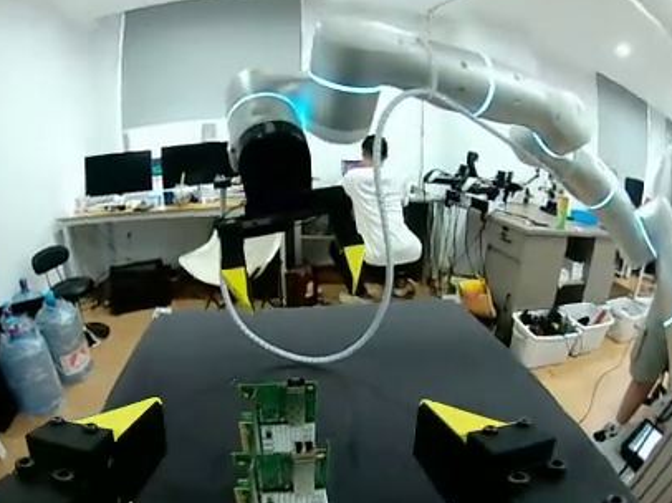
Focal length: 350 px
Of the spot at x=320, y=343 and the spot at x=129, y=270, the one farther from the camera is the spot at x=129, y=270.
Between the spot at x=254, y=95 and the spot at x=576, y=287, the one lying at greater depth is the spot at x=576, y=287.
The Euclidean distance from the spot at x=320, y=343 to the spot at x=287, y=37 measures 2.9 m.
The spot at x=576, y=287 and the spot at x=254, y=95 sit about 2.5 m from each other.
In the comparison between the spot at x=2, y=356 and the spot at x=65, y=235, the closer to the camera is the spot at x=2, y=356.
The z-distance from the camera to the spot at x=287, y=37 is 2.6 m.
